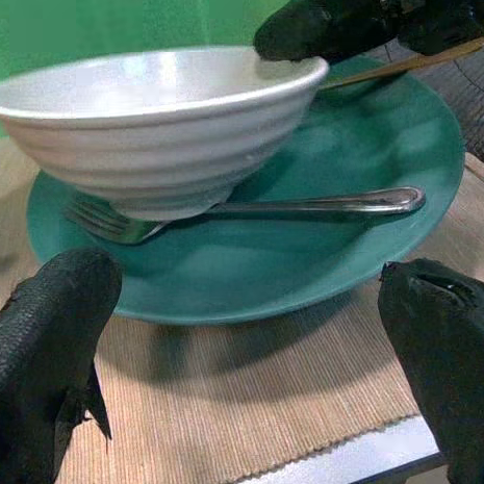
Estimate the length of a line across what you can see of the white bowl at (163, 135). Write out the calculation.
True size ≈ 11.3 cm
Opposite edges: (21, 148), (299, 123)
Apparent size = √((299 - 21)² + (148 - 123)²) = 279 px
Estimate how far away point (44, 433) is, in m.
0.067
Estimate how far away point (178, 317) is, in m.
0.147
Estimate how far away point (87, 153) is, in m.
0.151
